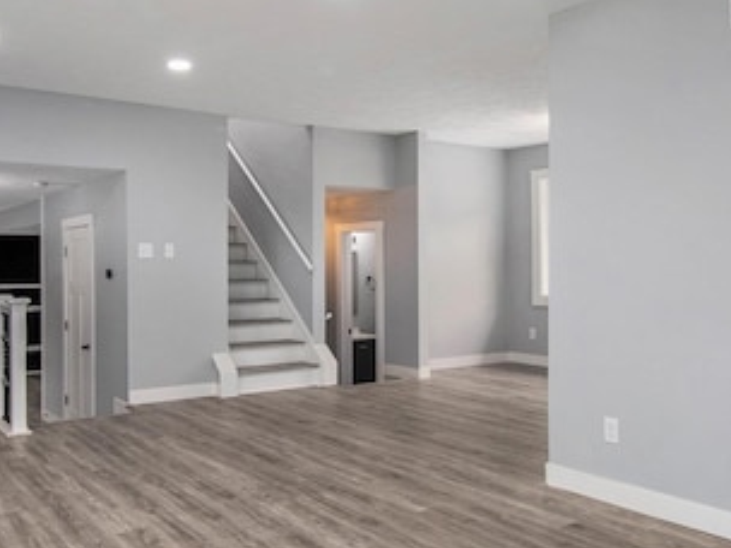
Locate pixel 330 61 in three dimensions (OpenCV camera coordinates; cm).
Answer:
(-27, -158, 541)

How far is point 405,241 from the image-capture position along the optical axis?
8.79m

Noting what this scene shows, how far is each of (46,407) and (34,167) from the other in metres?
4.13

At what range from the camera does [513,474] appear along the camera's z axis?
15.3 ft

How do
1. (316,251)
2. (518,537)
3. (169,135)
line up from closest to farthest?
1. (518,537)
2. (169,135)
3. (316,251)

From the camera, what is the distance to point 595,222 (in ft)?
13.9

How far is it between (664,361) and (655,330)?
165 mm

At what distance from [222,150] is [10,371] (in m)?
2.88

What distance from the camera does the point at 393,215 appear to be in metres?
8.93

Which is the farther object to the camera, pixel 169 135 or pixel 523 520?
pixel 169 135

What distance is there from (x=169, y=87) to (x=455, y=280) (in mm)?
4565

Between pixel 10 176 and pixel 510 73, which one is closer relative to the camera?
pixel 510 73

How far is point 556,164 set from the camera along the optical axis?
439 cm

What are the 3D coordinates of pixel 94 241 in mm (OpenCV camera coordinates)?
(-2819, -340, 7482)

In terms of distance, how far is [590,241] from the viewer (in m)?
4.26

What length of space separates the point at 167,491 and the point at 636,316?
2801 mm

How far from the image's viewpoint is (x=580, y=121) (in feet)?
14.1

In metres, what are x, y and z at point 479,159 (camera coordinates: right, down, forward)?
(1.43, -1.46, 9.47)

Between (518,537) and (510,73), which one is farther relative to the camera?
(510,73)

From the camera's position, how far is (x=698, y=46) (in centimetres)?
373

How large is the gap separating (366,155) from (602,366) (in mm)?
4967

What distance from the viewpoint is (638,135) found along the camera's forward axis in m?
3.99

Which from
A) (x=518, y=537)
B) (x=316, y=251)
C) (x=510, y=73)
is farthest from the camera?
(x=316, y=251)
